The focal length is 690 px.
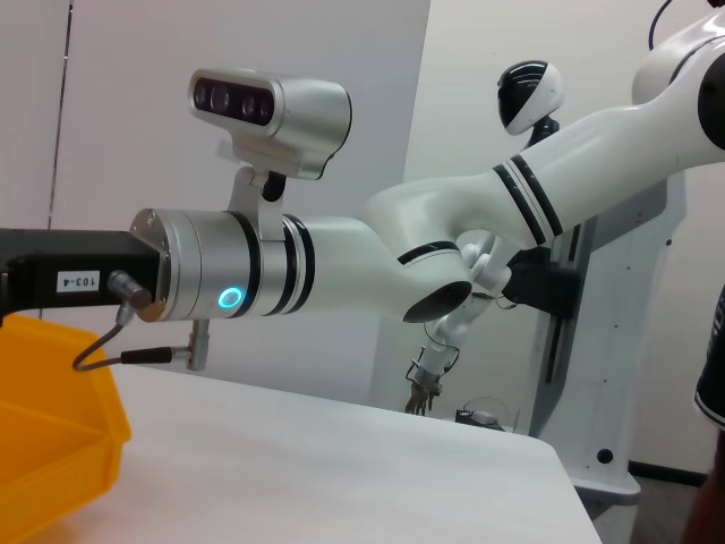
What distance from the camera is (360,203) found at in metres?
0.79

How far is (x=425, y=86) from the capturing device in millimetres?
2550

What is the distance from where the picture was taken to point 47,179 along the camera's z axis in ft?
2.63

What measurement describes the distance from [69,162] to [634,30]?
2247mm

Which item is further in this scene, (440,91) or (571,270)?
(440,91)

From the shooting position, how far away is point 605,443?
77.54 inches

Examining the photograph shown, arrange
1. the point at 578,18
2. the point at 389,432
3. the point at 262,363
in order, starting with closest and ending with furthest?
the point at 389,432 → the point at 262,363 → the point at 578,18

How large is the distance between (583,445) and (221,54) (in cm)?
161.9

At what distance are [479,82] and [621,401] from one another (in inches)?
49.03

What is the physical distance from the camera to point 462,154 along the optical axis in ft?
8.44

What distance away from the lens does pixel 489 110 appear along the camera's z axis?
100.22 inches

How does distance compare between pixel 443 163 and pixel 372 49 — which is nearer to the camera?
pixel 372 49

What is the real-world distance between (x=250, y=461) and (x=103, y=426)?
0.17 metres

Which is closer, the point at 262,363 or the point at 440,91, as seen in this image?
the point at 262,363

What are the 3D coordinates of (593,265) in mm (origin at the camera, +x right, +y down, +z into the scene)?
(660, -26, 1926)

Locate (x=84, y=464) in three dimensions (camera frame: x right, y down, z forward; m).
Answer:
(-0.161, 0.113, 0.414)

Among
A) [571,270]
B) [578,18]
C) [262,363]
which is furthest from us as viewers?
[578,18]

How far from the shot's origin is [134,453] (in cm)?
56.9

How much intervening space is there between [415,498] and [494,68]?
87.43 inches

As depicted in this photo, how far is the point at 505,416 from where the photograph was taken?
272.0 centimetres

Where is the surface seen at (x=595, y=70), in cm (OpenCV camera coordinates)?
(86.3, -73.5, 250.2)

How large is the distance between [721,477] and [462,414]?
1.24 m

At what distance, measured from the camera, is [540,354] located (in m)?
2.02
